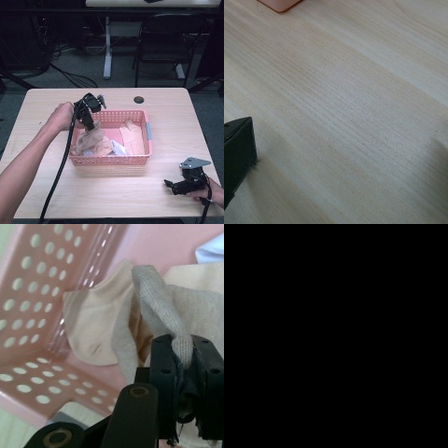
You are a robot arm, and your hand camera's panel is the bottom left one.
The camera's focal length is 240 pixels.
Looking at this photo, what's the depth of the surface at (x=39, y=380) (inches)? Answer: 7.7 inches, roughly.
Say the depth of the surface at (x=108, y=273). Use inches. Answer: Roughly 8.8 inches.
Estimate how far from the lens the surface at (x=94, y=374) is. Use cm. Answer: 23.6 centimetres.
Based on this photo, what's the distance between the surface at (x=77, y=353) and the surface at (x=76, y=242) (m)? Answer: Estimated: 0.097 metres.
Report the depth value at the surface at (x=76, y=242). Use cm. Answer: Approximately 20.7 centimetres.
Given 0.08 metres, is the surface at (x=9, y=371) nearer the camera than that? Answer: No
